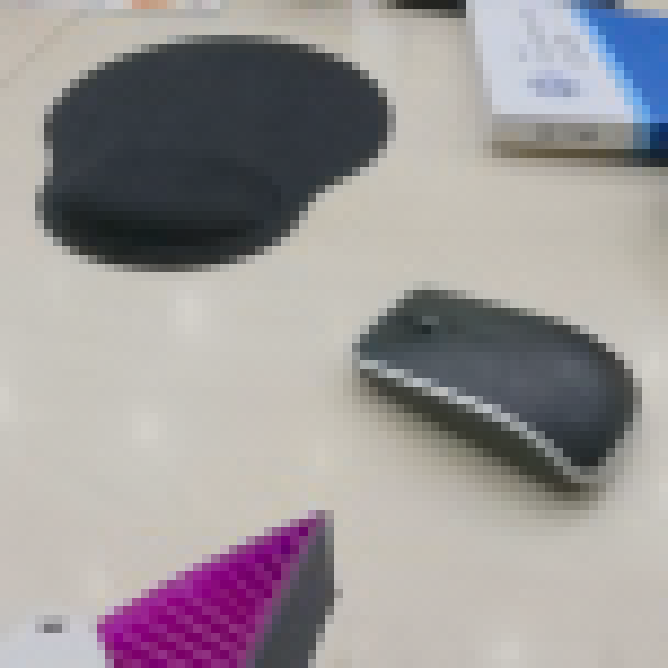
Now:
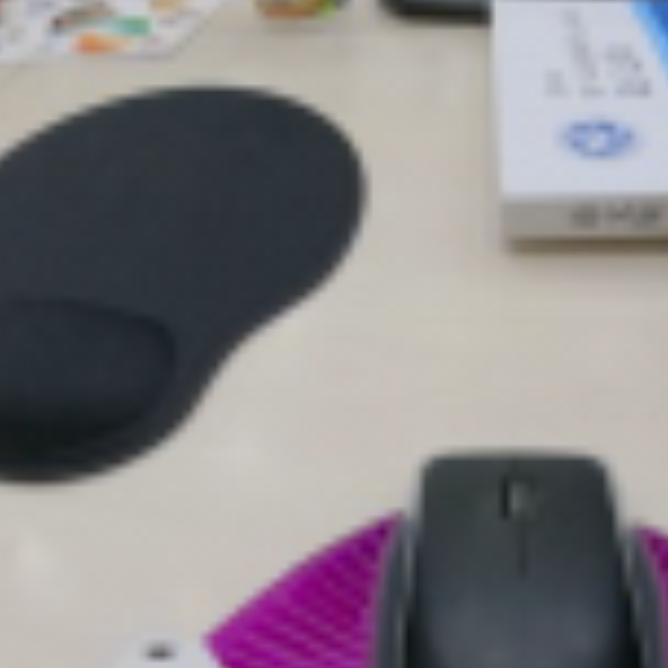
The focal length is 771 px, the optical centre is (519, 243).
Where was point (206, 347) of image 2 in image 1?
[299, 190]
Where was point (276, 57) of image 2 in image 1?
[302, 22]
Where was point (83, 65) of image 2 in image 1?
[140, 15]
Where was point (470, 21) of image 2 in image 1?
[447, 10]
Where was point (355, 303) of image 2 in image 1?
[395, 174]
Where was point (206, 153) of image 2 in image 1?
[268, 80]
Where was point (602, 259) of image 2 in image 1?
[554, 162]
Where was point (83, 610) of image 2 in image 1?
[230, 339]
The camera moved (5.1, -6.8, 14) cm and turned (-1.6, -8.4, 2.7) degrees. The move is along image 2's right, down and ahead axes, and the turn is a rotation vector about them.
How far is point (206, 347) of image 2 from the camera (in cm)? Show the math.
Same point in image 1: (299, 190)
Lens distortion: too large to triangulate
Estimated depth ~ 24.7 cm
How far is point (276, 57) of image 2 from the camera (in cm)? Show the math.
Same point in image 1: (302, 22)
Lens distortion: too large to triangulate
Estimated depth ~ 42.3 cm
